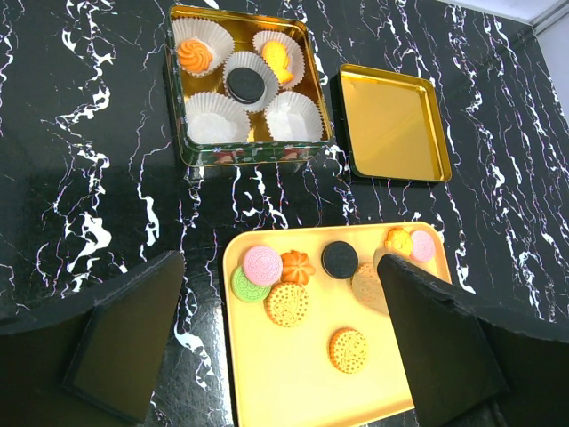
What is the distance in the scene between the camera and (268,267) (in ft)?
1.229

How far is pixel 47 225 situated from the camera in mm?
323

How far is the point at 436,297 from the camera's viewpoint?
0.098m

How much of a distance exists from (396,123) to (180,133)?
32.8cm

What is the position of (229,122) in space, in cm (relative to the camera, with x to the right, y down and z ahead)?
(-6.5, -11.0, 40.4)

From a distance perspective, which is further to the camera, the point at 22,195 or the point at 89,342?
the point at 22,195

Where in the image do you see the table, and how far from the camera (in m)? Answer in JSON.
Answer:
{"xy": [89, 178], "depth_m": 0.347}

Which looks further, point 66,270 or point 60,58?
point 60,58

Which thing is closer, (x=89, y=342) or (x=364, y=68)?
(x=89, y=342)

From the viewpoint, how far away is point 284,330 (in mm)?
378

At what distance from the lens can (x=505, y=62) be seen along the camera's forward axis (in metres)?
0.684

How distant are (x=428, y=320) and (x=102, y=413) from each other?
0.299 feet

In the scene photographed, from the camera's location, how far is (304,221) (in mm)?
426

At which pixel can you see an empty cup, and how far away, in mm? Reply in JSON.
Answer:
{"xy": [216, 118], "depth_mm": 403}

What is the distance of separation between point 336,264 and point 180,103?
9.71 inches

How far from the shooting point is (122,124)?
373 mm

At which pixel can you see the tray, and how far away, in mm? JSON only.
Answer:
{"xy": [293, 391], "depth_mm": 365}

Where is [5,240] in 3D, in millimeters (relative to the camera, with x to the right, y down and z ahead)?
(-252, 21, 308)

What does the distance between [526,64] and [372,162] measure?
500 millimetres

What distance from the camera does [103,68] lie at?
1.251ft
